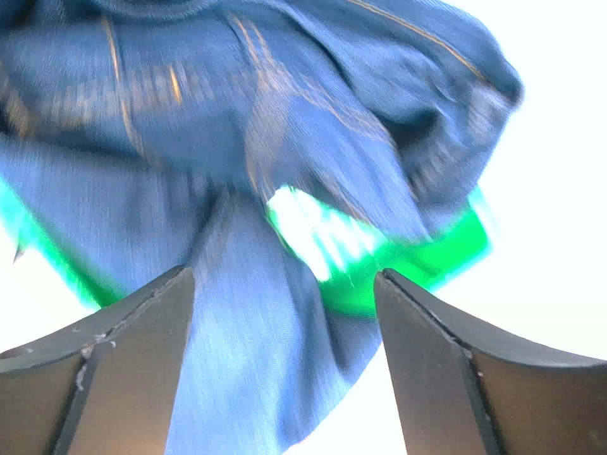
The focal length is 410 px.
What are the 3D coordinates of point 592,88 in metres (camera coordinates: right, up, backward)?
(0.233, 0.113, -0.339)

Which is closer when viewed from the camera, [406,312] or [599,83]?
[406,312]

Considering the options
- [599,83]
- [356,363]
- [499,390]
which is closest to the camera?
[499,390]

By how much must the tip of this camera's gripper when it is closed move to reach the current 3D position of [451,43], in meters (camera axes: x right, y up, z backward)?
(0.090, 0.118, -0.079)

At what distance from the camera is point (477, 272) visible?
34.3 centimetres

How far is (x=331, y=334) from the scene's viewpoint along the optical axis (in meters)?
0.28

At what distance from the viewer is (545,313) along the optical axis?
35.5cm

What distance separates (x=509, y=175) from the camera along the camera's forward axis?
0.34 metres

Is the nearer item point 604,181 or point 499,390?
point 499,390

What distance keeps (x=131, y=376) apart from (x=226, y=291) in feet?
0.50

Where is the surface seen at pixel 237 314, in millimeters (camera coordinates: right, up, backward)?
(-40, -53, -245)

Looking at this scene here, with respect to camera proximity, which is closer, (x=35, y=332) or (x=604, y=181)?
(x=35, y=332)

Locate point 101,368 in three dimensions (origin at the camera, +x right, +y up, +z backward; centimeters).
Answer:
(-3.9, -2.7, -7.6)

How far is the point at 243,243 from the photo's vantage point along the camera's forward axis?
247 mm

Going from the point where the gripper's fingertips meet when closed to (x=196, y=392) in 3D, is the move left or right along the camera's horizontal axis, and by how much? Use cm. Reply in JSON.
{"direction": "left", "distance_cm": 5.4}

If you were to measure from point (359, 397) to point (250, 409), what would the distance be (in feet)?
0.42

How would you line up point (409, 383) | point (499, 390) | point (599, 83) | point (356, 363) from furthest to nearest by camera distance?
point (599, 83), point (356, 363), point (409, 383), point (499, 390)

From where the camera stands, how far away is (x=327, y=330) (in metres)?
0.27

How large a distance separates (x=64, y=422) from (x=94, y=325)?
2.8 centimetres

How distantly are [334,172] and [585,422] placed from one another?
0.18 metres

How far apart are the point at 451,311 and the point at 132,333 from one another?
0.245 feet

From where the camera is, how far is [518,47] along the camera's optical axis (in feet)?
1.06

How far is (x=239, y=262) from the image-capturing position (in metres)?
0.24

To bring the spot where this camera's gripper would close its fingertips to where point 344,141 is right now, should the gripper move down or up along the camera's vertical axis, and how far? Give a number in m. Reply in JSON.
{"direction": "up", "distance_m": 0.063}

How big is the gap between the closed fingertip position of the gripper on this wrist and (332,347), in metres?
0.14

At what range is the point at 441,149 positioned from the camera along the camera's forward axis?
242 millimetres
